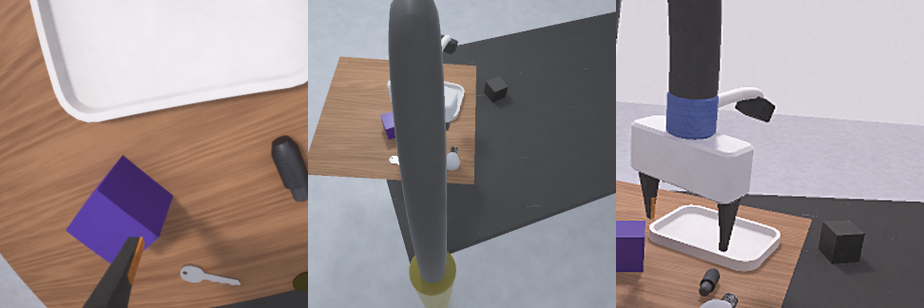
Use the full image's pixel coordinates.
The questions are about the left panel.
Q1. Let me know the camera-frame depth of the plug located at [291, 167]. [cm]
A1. 17.2 centimetres

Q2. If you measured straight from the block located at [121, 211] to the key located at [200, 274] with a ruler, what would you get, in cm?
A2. 10.8 centimetres

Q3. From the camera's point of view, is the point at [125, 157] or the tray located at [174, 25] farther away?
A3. the point at [125, 157]

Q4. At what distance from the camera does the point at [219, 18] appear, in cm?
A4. 16.1 centimetres

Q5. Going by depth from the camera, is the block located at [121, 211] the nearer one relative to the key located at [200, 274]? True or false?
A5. true

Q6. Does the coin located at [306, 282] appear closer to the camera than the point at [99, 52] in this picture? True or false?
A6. false

